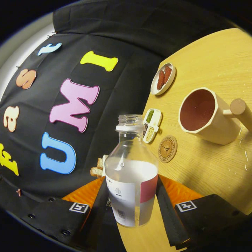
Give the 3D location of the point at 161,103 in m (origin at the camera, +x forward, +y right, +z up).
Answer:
(0.547, 0.174, 0.129)

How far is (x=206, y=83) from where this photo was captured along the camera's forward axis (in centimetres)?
28.8

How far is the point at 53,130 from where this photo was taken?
692 mm

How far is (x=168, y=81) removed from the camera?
0.491 metres

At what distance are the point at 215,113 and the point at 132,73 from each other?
2.746 feet

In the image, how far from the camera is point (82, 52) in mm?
749

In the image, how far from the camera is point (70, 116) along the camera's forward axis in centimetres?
71.9

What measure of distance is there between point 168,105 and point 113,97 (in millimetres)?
429

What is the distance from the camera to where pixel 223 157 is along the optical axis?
173 millimetres

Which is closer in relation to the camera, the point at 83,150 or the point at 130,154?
the point at 130,154

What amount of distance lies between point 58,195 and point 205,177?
1.021 m

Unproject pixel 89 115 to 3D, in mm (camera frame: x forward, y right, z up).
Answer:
(745, -247, 84)

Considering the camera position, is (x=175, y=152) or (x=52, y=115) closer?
(x=175, y=152)

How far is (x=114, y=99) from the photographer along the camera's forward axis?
786 millimetres

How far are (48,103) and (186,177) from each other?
926mm

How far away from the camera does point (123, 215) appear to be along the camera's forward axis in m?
0.102

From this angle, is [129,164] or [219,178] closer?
[129,164]
